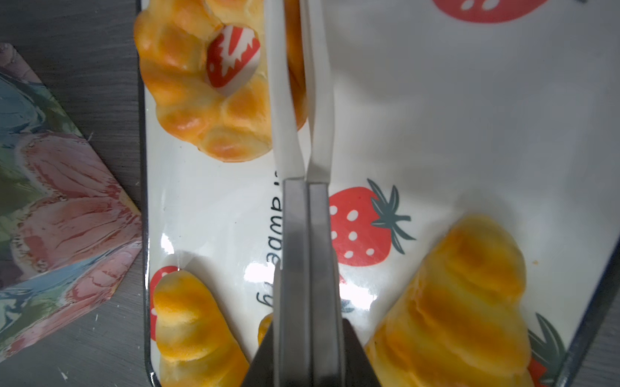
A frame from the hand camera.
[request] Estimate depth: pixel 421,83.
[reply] Approximately 12.2 cm.
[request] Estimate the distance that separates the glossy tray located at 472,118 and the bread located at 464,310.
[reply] Around 8.3 cm.
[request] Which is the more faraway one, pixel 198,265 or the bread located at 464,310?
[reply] Farther: pixel 198,265
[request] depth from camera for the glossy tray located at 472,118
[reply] It's about 11.8 cm away.
